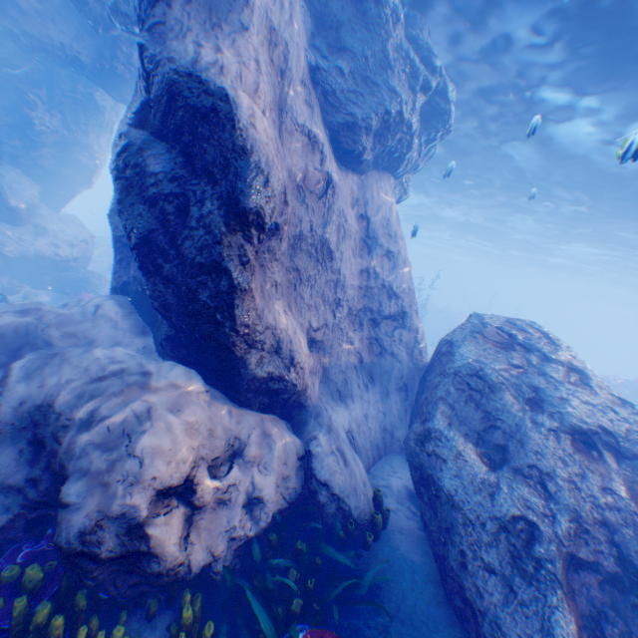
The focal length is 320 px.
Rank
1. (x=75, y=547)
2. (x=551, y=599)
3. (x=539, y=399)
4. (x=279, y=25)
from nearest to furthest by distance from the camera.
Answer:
(x=75, y=547), (x=551, y=599), (x=279, y=25), (x=539, y=399)

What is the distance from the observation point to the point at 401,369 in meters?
9.01

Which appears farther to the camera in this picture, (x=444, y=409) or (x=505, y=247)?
(x=505, y=247)

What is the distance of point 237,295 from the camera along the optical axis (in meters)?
4.48

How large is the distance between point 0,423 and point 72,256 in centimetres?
1499

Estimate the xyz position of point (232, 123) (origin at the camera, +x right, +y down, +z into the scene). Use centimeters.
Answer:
(-107, -243, 396)

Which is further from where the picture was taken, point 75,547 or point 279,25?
point 279,25

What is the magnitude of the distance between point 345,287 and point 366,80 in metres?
5.10

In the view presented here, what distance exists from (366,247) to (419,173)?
49.5 ft

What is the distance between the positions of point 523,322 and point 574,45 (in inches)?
288

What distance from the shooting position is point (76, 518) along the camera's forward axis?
3.22m

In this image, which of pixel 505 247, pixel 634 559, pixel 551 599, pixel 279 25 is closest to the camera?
pixel 551 599

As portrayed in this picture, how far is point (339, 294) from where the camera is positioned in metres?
7.92

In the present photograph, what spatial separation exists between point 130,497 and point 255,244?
3.37 m

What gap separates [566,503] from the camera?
17.1 ft

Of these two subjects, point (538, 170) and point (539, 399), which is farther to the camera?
point (538, 170)

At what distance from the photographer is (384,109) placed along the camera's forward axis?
7.80 m

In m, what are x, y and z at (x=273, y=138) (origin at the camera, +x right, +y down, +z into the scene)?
(-0.71, -2.83, 4.99)

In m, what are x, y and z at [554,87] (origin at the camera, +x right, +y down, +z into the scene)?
(7.37, -7.24, 9.97)

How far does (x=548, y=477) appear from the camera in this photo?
217 inches

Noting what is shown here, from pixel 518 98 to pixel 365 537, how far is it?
14.0m

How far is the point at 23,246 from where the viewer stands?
46.7 ft

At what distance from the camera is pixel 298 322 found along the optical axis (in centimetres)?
657
